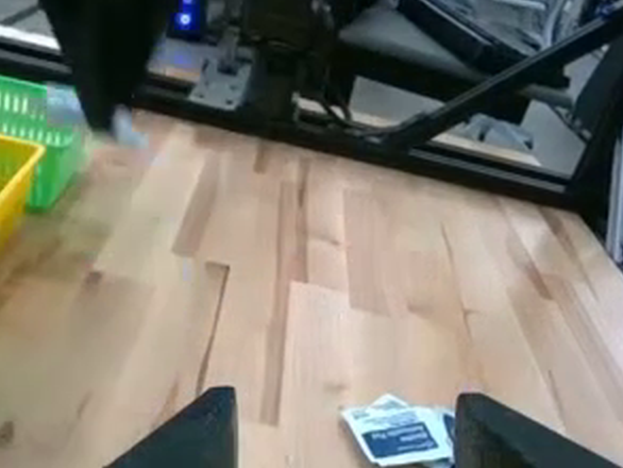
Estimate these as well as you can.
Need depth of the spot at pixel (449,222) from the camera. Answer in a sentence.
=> The depth at the spot at pixel (449,222) is 687 mm.
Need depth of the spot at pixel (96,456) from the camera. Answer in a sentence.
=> The depth at the spot at pixel (96,456) is 328 mm.
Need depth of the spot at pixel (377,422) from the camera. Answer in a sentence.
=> The depth at the spot at pixel (377,422) is 396 mm.
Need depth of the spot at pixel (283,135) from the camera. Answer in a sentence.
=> The depth at the spot at pixel (283,135) is 765 mm.
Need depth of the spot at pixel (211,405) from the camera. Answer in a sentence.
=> The depth at the spot at pixel (211,405) is 96 mm.
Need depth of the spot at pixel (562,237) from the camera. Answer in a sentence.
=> The depth at the spot at pixel (562,237) is 723 mm.
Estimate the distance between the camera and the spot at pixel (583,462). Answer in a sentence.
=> Relative to the camera, the spot at pixel (583,462) sits at a depth of 79 mm.
